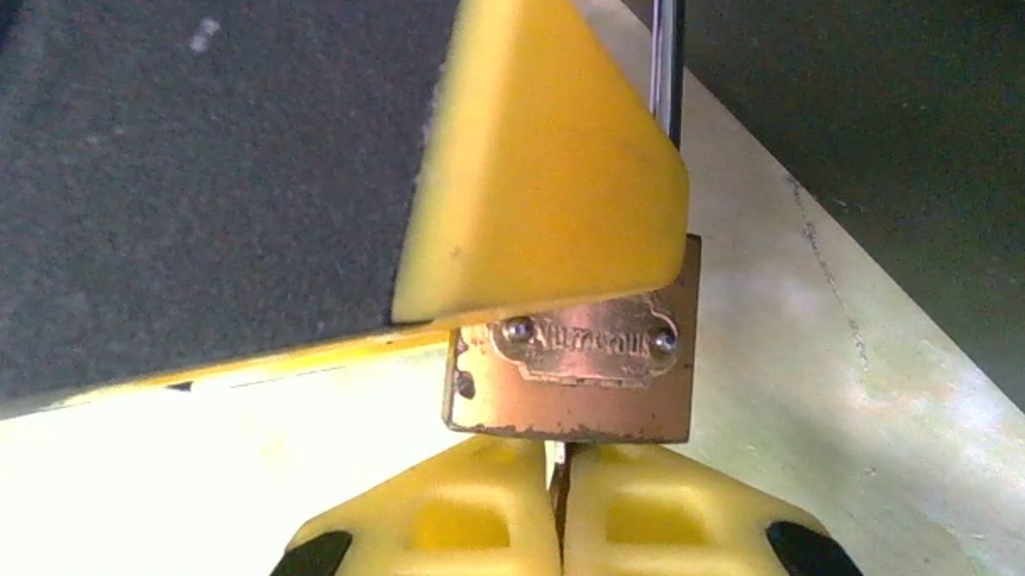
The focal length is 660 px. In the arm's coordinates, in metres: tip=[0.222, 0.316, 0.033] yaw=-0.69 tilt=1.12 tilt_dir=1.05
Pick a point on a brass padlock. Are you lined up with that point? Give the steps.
Brass padlock: at (576, 365)
Spot straight below the gripper: (559, 454)
Error right in the image ~ 0.011 m
Error up in the image ~ 0.001 m
Image right, in the arm's axes = (cos(yaw), sin(yaw)) = (cos(-0.69), sin(-0.69)) = (0.771, -0.637)
Image up, in the arm's axes = (-sin(yaw), cos(yaw)) = (0.637, 0.771)
Move = error right * image right + error up * image up = 0.011 * (0.771, -0.637) + 0.001 * (0.637, 0.771) = (0.009, -0.006) m
New position = tip + move = (0.222, 0.316) + (0.009, -0.006) = (0.231, 0.310) m
Length of the move = sqrt(0.009**2 + (-0.006)**2) = 0.011 m
Lined up (within 0.02 m)? 0.011 < 0.02, so yes
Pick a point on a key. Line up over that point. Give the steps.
Key: at (561, 480)
Spot straight below the gripper: (559, 454)
Error right in the image ~ 0.006 m
Error up in the image ~ -0.008 m
Image right, in the arm's axes = (cos(yaw), sin(yaw)) = (cos(-0.69), sin(-0.69)) = (0.771, -0.637)
Image up, in the arm's axes = (-sin(yaw), cos(yaw)) = (0.637, 0.771)
Move = error right * image right + error up * image up = 0.006 * (0.771, -0.637) + (-0.008) * (0.637, 0.771) = (0.000, -0.010) m
New position = tip + move = (0.222, 0.316) + (0.000, -0.010) = (0.222, 0.306) m
Length of the move = sqrt(0.000**2 + (-0.010)**2) = 0.010 m
Lined up to begin with (within 0.02 m)? 0.010 < 0.02, so yes
